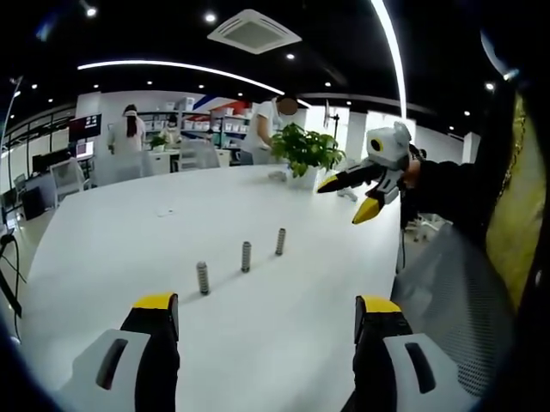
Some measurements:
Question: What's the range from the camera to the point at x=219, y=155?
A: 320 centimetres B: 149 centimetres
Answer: A

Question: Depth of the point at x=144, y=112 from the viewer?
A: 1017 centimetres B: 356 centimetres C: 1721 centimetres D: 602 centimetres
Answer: B

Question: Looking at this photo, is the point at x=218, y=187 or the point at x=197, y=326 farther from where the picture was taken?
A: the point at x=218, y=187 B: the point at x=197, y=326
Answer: A

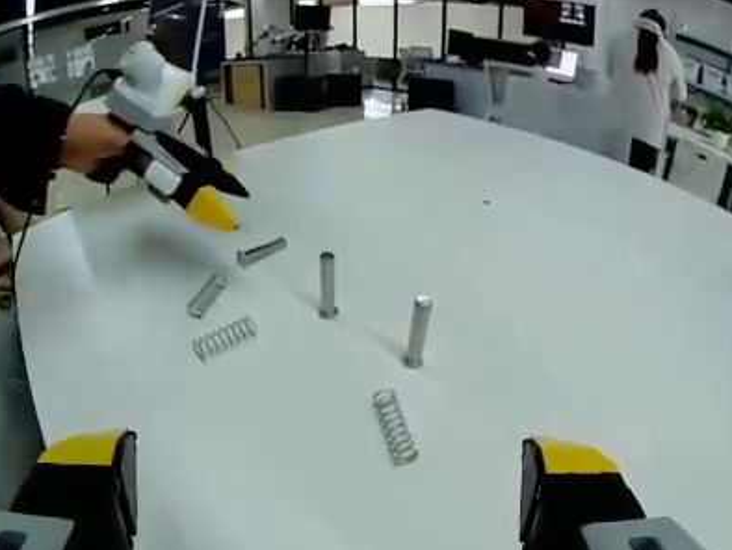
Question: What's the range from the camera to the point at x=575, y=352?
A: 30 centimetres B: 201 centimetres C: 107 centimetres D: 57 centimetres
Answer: A

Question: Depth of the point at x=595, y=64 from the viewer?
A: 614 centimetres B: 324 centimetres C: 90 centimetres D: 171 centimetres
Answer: B

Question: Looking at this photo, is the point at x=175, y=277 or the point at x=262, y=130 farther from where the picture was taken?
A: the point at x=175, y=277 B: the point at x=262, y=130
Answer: B

